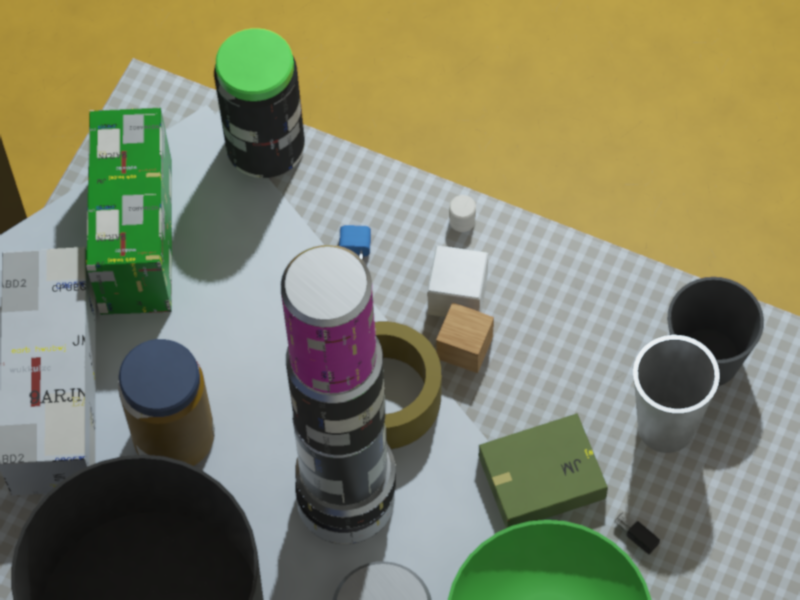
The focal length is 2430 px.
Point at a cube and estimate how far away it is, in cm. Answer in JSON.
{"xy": [465, 337], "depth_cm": 213.0}
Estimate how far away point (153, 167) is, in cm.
214.8
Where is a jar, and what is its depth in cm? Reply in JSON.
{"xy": [166, 401], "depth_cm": 200.9}
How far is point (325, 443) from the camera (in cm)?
190.4
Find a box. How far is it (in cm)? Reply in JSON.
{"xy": [46, 368], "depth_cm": 209.0}
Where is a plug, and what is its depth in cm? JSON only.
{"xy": [356, 239], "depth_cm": 219.8}
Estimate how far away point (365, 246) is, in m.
2.195
